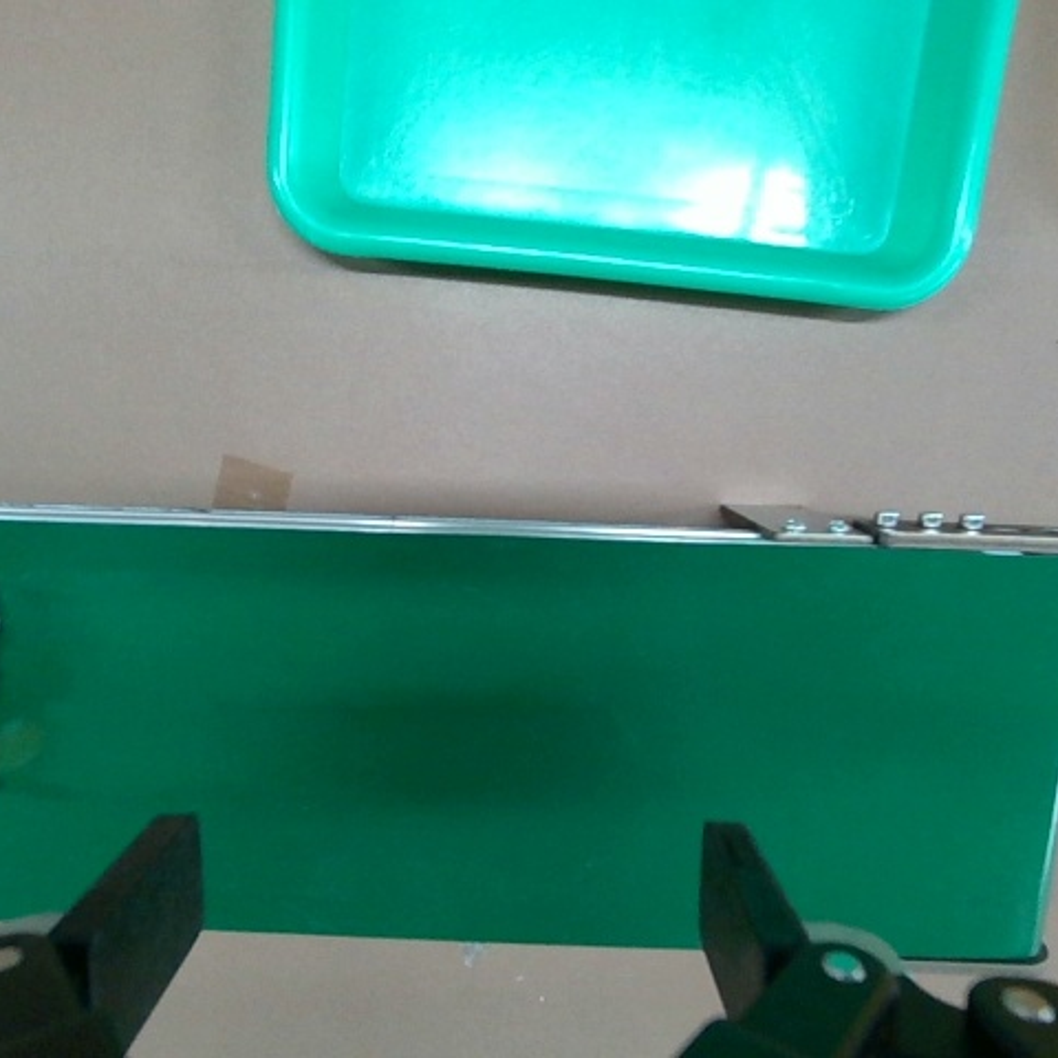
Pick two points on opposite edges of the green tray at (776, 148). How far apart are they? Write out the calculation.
Actual span ≈ 25.2 cm
Opposite edges: (270, 154), (986, 154)
Apparent span = 986 - 270 = 716 px
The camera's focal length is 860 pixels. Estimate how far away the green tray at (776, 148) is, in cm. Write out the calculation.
Distance from the camera = focal length * actual span / apparent span = 860 * 25.2 / 716 = 30.3 cm
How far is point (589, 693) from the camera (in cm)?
28.7
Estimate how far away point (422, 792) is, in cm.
29.4
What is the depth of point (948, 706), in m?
0.29
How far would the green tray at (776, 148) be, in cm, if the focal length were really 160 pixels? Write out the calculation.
Distance from the camera = focal length * actual span / apparent span = 160 * 25.2 / 716 = 5.6 cm
